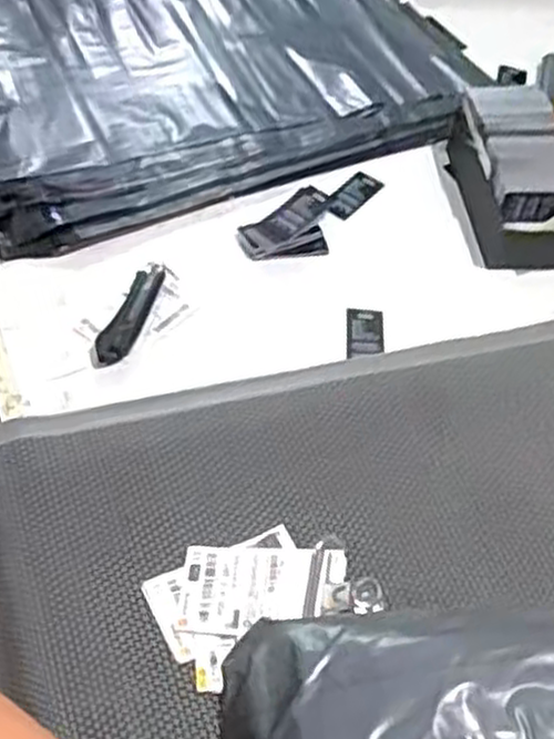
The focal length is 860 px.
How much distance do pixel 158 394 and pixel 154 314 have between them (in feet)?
0.344

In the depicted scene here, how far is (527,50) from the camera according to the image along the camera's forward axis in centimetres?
135.1

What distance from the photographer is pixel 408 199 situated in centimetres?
105.3

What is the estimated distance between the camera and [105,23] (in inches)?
46.39

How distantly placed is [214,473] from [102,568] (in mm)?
152

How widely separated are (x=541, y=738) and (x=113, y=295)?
2.174ft

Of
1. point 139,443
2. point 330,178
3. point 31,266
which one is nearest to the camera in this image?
point 139,443

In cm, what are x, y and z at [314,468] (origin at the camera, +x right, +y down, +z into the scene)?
(3.5, 10.1, 85.5)

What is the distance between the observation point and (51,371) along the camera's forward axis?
0.835 meters

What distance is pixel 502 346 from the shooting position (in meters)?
0.923

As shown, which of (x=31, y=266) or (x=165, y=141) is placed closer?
(x=31, y=266)

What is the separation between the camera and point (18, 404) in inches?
31.92

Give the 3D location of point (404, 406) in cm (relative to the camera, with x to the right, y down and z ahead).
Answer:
(12.3, 4.1, 86.2)

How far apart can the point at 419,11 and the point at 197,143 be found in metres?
0.456

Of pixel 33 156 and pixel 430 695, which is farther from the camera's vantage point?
pixel 33 156

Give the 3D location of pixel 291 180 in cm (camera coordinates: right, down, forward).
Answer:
(1.3, -21.1, 104.4)

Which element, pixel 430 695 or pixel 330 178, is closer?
pixel 430 695

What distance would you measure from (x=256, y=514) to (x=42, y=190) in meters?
0.431

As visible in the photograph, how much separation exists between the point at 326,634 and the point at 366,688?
0.034 meters

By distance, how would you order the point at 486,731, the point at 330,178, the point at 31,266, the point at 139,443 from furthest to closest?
the point at 330,178 > the point at 31,266 > the point at 139,443 > the point at 486,731

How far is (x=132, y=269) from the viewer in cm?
92.7

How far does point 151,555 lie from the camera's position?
0.850 m

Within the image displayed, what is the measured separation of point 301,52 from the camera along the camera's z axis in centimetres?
124.7
